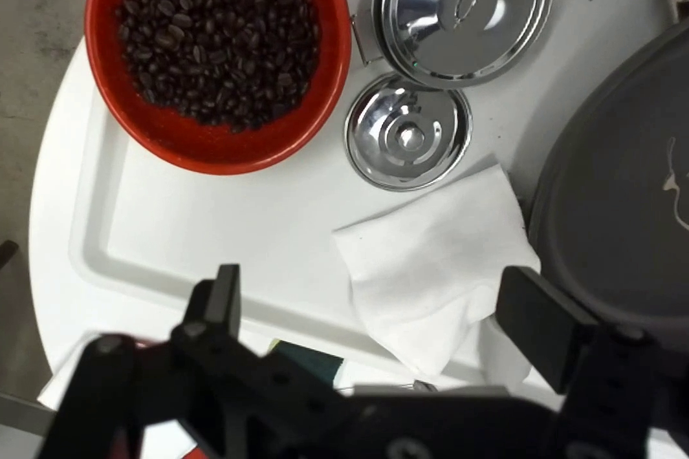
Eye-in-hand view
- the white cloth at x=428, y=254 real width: 130 mm.
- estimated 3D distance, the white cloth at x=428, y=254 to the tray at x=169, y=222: 210 mm.
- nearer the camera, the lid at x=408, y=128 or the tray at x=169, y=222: The lid.
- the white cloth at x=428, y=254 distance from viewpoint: 358 mm.
